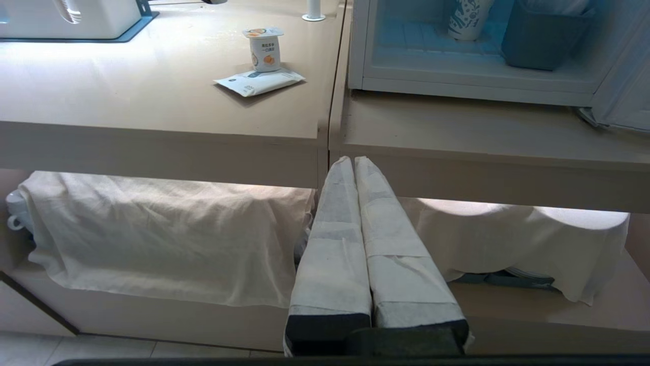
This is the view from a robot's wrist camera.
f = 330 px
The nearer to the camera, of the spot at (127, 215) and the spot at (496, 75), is the spot at (496, 75).
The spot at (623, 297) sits 81.2cm from the camera.
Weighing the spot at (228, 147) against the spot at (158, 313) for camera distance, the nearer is the spot at (228, 147).
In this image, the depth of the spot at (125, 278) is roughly 83.3cm.
